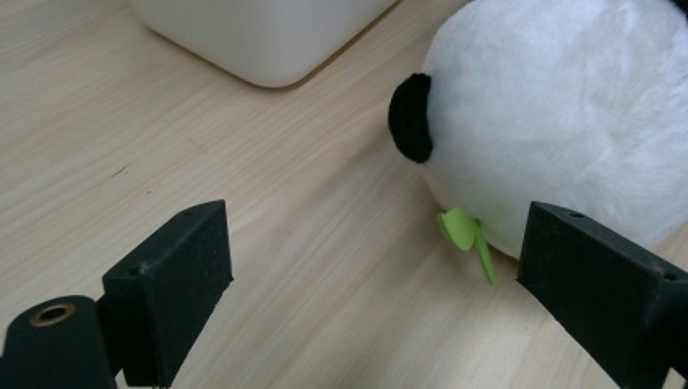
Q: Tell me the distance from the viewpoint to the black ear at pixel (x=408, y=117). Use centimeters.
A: The camera is 15.1 centimeters from the black ear at pixel (x=408, y=117).
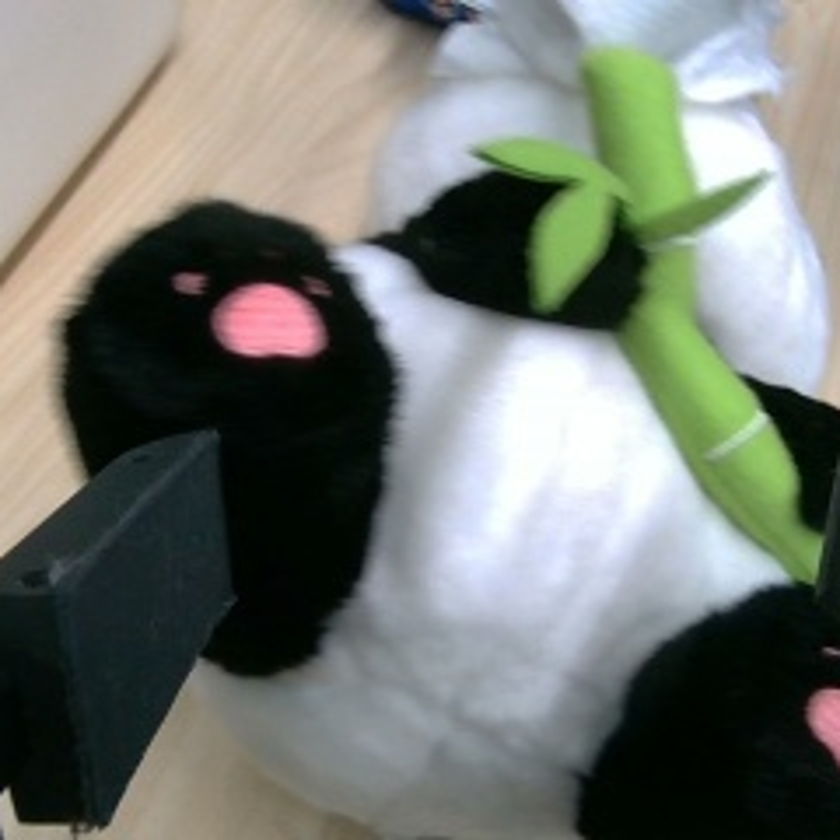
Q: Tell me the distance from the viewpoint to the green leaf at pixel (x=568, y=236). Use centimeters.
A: The camera is 14.2 centimeters from the green leaf at pixel (x=568, y=236).
